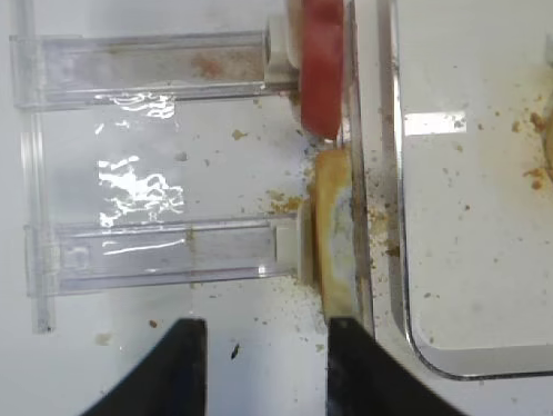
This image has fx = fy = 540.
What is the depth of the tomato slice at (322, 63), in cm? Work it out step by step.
Physical size ≈ 1.8 cm
Edges: (301, 63), (342, 64)
Apparent size = √((342 - 301)² + (64 - 63)²) = 41 px
Distance = focal length × physical size / apparent size = 540 × 1.8 / 41 = 23.7 cm
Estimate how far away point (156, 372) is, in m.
0.091
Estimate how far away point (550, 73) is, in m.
0.304
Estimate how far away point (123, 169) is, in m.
0.299
